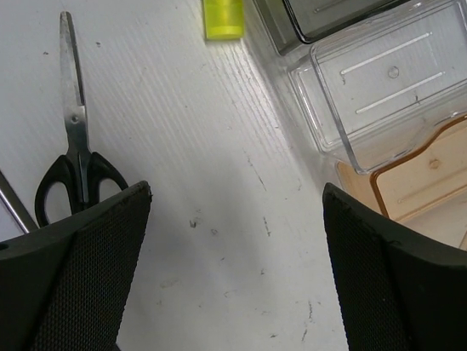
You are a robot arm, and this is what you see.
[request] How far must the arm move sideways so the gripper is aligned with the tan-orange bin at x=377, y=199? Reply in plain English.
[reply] Just about 82 millimetres right.
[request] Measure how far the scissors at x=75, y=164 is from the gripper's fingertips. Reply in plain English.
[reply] Around 140 millimetres, I'd say.
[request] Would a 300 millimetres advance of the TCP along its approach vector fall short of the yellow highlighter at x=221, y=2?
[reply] no
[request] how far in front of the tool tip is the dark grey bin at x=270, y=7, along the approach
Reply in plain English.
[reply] About 149 millimetres, forward only.
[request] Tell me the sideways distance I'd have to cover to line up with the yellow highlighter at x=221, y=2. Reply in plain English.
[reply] My estimate is 13 millimetres left.
